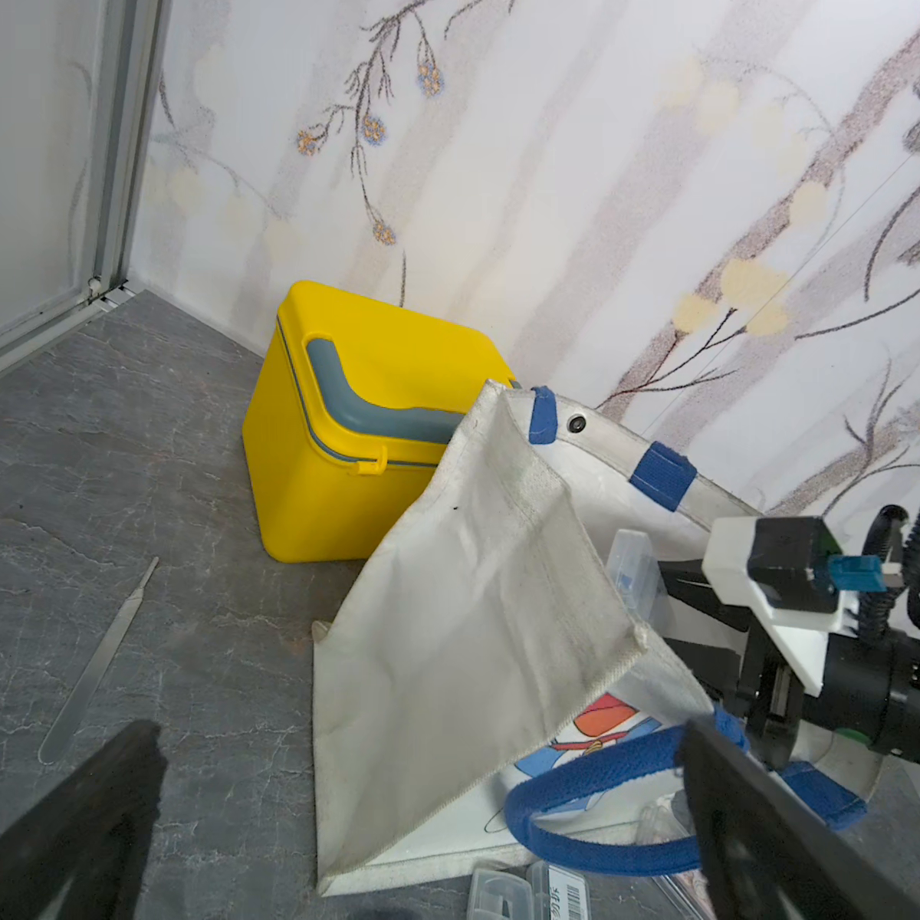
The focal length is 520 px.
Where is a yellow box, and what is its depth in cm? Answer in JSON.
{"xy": [374, 375], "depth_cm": 34.9}
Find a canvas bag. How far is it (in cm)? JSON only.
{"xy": [492, 668], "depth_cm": 22.9}
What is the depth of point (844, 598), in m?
0.222
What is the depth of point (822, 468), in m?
0.577
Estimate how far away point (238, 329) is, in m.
0.569
